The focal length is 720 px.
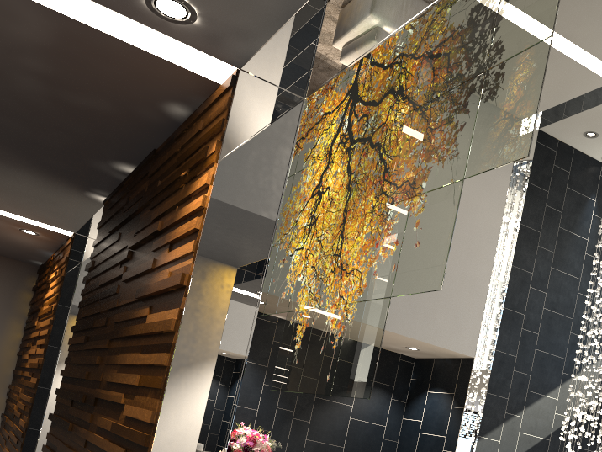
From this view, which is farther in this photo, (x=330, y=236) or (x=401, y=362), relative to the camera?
(x=401, y=362)

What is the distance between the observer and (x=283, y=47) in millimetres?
2948

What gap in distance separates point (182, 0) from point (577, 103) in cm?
725

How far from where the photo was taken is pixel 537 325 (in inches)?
368

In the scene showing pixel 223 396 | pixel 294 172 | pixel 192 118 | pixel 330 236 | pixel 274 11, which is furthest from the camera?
pixel 294 172

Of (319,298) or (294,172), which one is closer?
(319,298)

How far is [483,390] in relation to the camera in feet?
29.0

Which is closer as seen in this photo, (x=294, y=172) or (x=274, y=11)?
(x=274, y=11)

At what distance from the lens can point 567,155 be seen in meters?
9.99

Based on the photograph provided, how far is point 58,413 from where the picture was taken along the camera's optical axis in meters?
5.02

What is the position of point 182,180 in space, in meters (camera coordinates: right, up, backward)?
(-0.54, 0.20, -3.48)

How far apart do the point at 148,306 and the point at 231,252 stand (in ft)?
1.99

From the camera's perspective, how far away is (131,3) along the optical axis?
2924 millimetres

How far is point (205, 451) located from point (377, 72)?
3.01m

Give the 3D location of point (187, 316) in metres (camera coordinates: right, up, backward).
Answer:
(-0.46, -0.36, -2.91)

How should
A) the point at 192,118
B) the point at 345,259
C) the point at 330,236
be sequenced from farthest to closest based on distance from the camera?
the point at 330,236 → the point at 345,259 → the point at 192,118

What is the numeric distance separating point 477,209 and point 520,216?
28.1 inches

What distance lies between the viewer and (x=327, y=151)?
5.38m

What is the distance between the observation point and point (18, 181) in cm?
570

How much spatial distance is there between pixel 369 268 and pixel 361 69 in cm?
165

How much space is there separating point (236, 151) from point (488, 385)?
264 inches

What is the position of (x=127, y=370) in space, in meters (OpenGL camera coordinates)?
(-0.84, -0.69, -3.46)

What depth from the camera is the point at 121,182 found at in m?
5.11
